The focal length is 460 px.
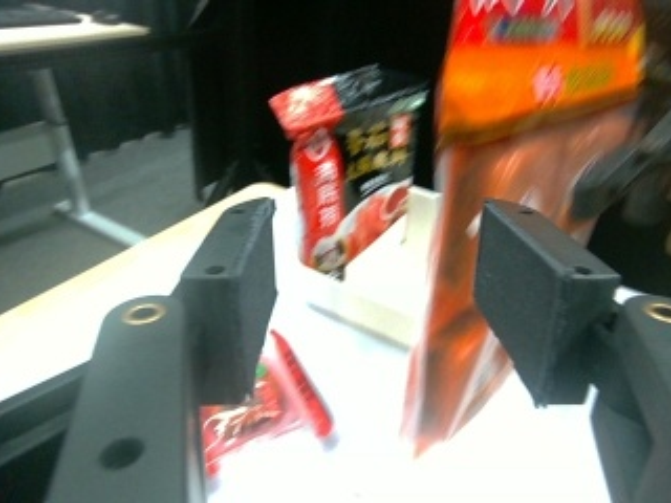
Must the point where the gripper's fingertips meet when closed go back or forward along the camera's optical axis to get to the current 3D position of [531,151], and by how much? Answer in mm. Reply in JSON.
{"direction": "forward", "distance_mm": 50}

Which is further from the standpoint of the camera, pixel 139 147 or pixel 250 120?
pixel 139 147

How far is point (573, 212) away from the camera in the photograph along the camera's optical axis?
207 millimetres

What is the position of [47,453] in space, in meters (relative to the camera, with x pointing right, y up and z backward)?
(-0.039, -0.027, -0.062)

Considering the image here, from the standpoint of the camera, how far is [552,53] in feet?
0.483

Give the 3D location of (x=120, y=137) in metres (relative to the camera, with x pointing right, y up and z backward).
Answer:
(-1.099, 0.585, -2.352)

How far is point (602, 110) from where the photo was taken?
185mm

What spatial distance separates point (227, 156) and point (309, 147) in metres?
1.297

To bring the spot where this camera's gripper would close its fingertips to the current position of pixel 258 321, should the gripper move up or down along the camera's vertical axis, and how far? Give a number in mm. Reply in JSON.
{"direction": "down", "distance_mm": 19}

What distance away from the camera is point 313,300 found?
1.462 feet

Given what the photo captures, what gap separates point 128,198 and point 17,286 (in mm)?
609

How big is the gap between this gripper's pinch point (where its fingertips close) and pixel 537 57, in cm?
8.8

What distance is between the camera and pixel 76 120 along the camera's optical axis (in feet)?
7.036

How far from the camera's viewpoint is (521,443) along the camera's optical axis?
13.34 inches

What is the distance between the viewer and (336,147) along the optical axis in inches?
15.36

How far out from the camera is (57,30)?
47.06 inches

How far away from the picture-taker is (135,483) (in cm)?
4.7

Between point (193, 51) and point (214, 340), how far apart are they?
4.857 feet

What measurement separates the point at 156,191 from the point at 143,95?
2.282 feet

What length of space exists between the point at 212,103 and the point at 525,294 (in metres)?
1.538

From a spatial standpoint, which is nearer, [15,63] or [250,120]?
[15,63]

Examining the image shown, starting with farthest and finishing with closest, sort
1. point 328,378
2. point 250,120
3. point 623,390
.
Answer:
1. point 250,120
2. point 328,378
3. point 623,390

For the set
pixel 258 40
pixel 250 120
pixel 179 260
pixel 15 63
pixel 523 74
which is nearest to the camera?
pixel 523 74

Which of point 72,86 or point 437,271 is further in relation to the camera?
point 72,86

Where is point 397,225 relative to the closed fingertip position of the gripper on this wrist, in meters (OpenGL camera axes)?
(0.059, 0.023, -0.379)

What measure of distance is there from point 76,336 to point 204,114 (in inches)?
47.64

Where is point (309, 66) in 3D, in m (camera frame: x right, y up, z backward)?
(-0.075, 0.535, -1.312)
